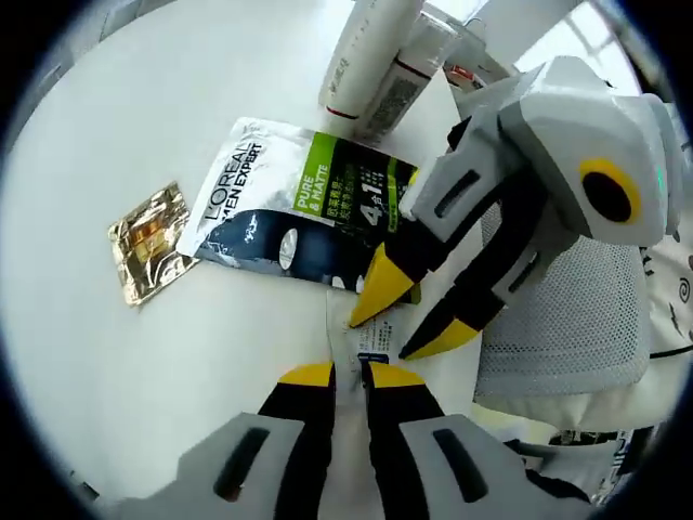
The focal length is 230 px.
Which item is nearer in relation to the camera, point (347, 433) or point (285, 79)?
point (347, 433)

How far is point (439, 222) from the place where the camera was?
0.093 meters

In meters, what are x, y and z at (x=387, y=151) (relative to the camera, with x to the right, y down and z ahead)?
(0.031, -0.095, 0.185)

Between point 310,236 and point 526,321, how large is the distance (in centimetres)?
19.8

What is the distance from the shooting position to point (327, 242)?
13.8 centimetres

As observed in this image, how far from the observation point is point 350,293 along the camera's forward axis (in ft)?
0.448

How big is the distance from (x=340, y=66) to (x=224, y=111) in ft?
0.351

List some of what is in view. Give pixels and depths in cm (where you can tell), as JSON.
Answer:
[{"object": "round white table", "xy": [162, 359]}, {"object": "gold foil packet", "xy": [152, 241]}, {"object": "white mesh bag", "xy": [573, 336]}, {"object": "small white sachet", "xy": [357, 338], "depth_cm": 13.0}]

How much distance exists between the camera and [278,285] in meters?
0.124

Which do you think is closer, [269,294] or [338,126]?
[269,294]

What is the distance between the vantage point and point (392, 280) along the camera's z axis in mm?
105

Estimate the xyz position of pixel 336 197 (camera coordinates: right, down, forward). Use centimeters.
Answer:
(-1.0, -4.1, 14.8)

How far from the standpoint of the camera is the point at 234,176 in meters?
0.129

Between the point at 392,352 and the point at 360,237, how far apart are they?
3.01 inches

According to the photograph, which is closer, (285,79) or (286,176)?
(286,176)

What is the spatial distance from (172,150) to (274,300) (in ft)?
0.459

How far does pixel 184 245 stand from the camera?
0.108m

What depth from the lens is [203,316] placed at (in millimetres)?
103
